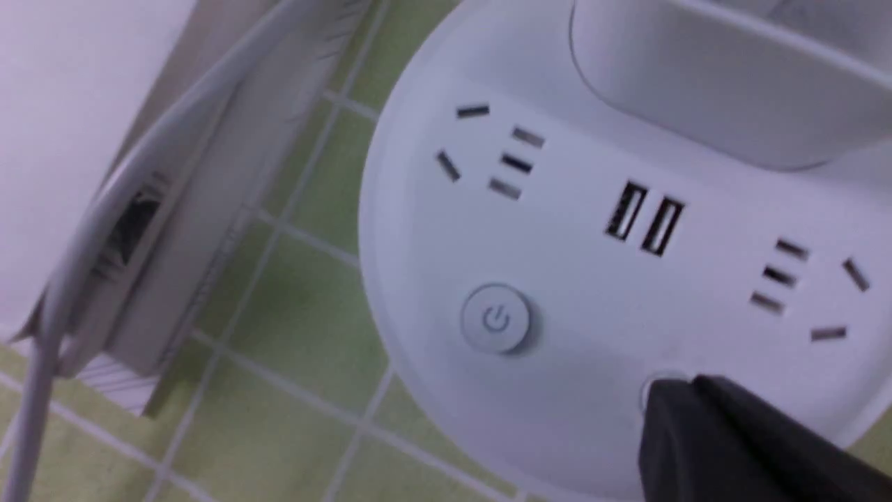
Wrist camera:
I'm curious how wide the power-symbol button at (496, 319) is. 17 millimetres.
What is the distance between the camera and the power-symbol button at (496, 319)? 153 millimetres.
